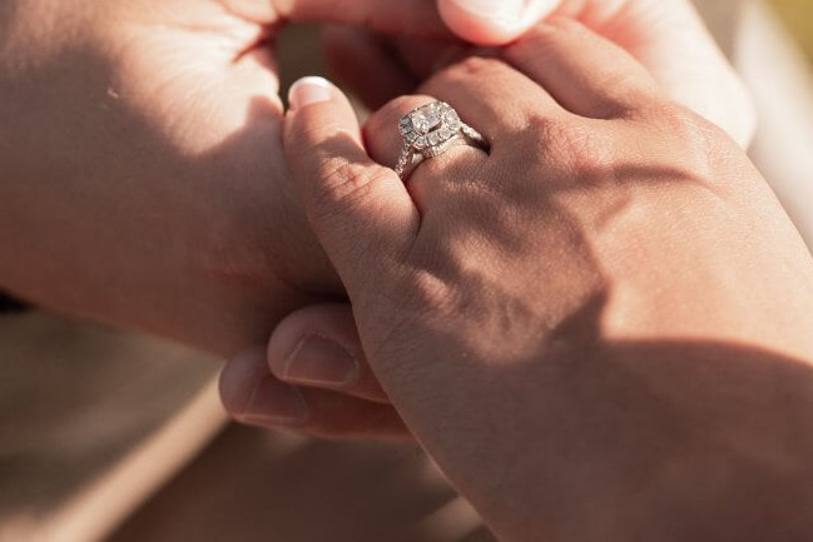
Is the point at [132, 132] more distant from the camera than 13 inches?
Yep
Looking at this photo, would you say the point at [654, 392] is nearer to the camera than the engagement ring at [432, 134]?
Yep
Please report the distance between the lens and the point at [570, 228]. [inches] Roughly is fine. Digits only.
16
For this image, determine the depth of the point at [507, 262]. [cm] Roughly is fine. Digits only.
40
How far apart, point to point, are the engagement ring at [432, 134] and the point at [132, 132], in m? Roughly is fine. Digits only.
0.08
